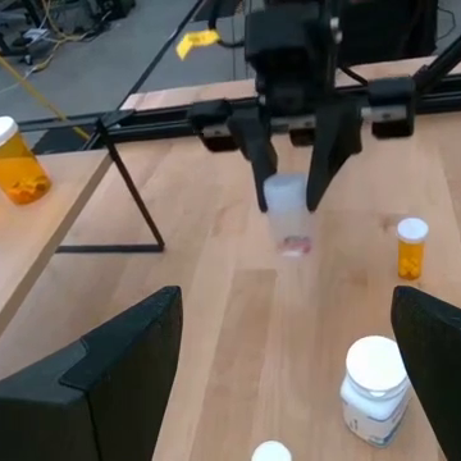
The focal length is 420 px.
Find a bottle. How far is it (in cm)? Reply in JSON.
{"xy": [286, 211], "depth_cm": 30.5}
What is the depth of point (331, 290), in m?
0.411
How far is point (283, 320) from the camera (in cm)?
39.9
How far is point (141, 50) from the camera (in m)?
3.440
